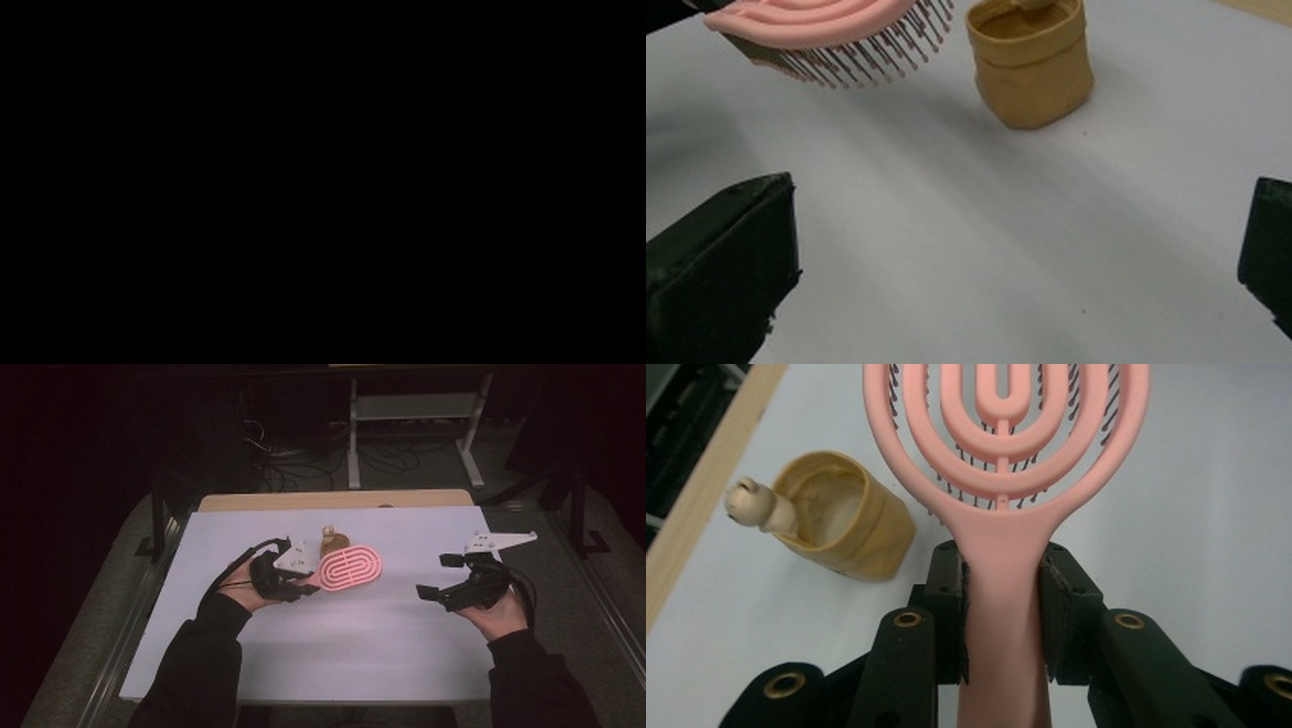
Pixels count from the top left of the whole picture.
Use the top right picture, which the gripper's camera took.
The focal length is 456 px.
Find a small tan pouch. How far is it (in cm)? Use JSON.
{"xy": [1031, 59], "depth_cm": 28.1}
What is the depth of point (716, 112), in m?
0.408
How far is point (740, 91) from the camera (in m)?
0.423
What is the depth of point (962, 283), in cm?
25.6
